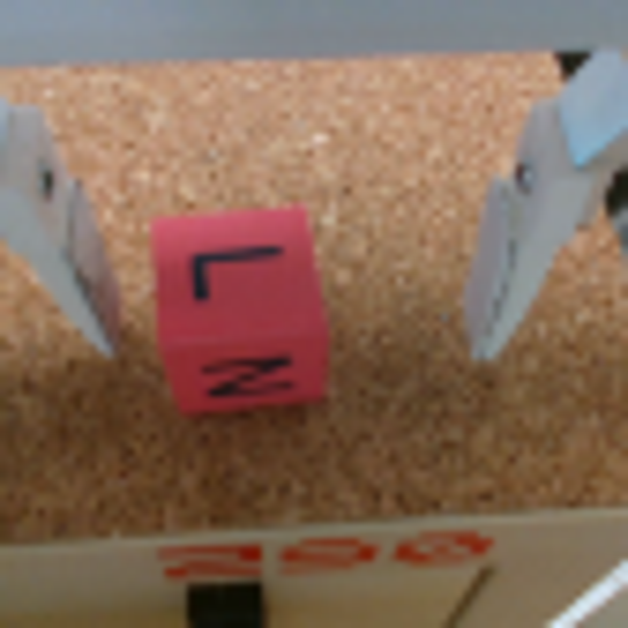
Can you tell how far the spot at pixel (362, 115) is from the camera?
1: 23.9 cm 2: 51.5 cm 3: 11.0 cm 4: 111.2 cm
1: 23.9 cm
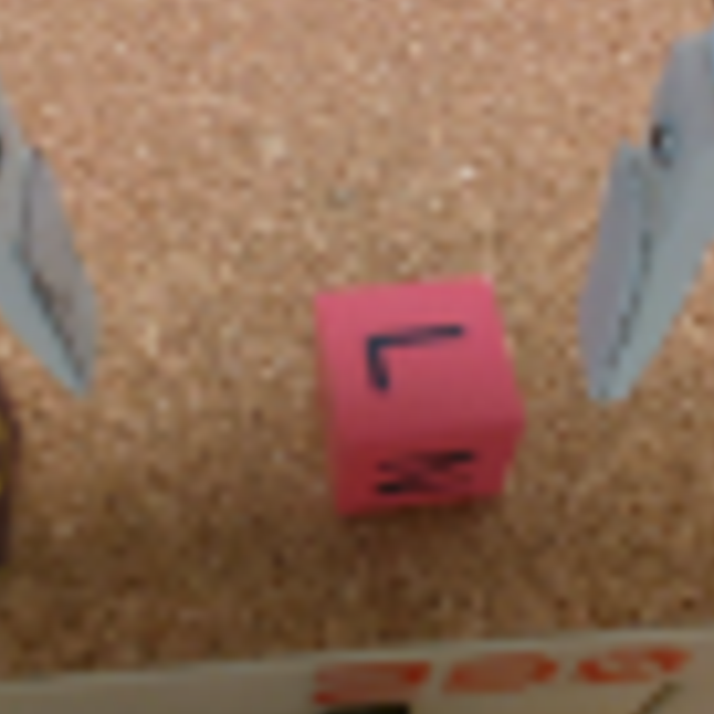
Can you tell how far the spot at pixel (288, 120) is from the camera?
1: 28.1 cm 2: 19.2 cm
1: 28.1 cm
